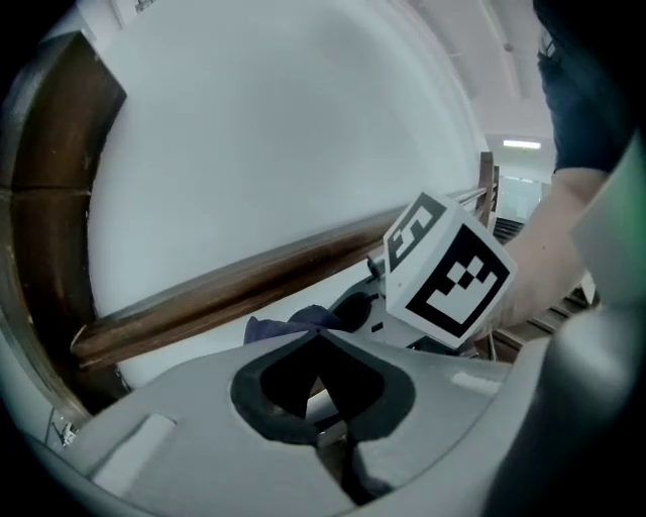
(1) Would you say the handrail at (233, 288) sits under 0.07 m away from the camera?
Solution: No
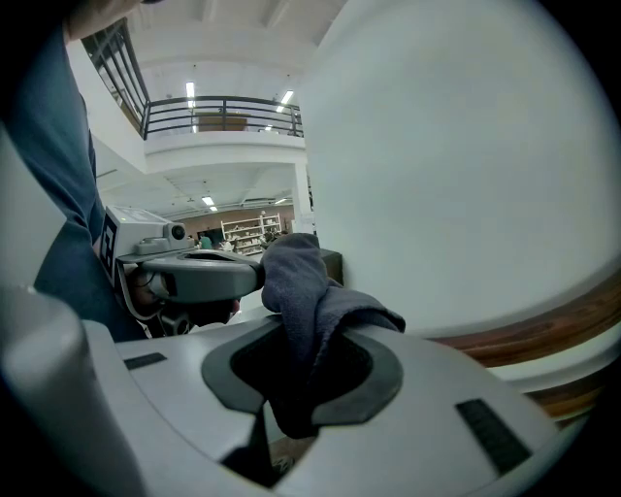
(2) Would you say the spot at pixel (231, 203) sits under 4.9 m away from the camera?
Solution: Yes
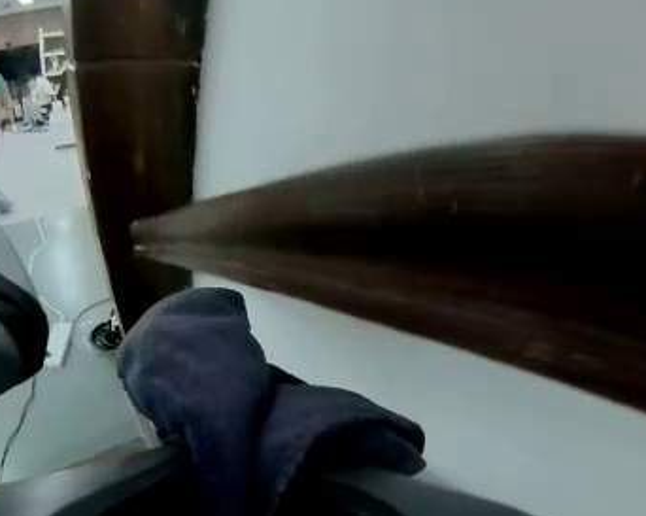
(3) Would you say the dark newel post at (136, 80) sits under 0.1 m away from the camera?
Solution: No
